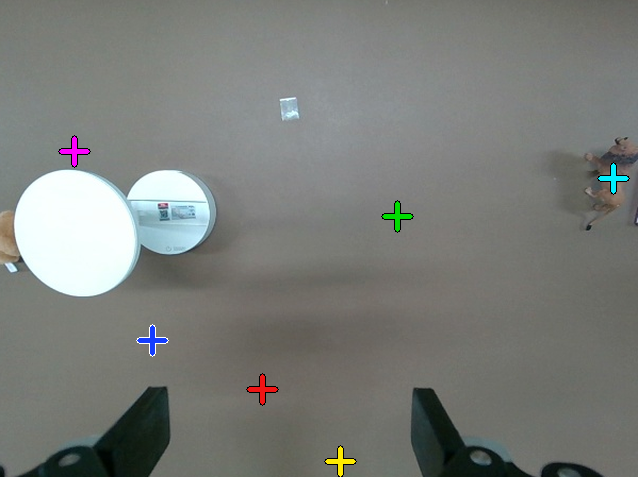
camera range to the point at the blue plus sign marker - 0.63 m
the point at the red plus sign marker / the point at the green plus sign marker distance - 0.34 m
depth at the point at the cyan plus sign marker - 0.55 m
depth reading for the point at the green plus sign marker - 0.61 m
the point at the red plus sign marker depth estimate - 0.64 m
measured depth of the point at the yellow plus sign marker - 0.66 m
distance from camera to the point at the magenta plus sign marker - 0.59 m
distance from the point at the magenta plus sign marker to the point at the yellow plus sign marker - 0.63 m
